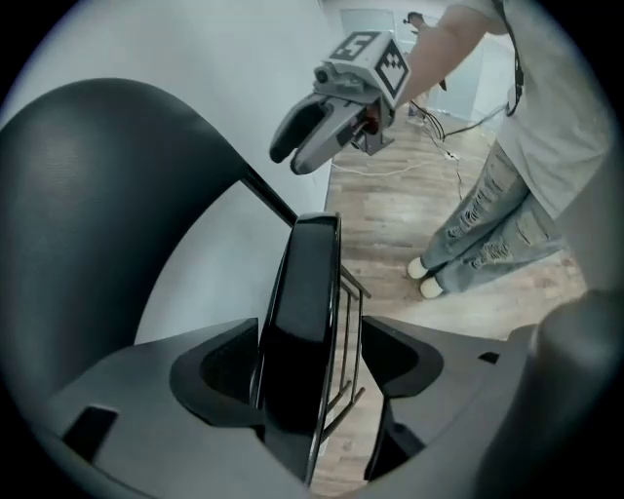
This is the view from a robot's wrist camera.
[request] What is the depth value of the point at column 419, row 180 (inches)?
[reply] It's roughly 50.4 inches from the lens.
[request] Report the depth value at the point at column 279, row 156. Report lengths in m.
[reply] I'd estimate 0.202 metres.
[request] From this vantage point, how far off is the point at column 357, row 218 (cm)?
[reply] The point at column 357, row 218 sits about 122.4 centimetres away.
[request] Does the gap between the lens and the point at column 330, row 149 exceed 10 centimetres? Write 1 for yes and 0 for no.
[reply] 1
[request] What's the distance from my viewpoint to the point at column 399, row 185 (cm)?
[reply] 130.1 centimetres.
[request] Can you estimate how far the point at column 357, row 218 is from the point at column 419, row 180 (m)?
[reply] ~0.887 metres
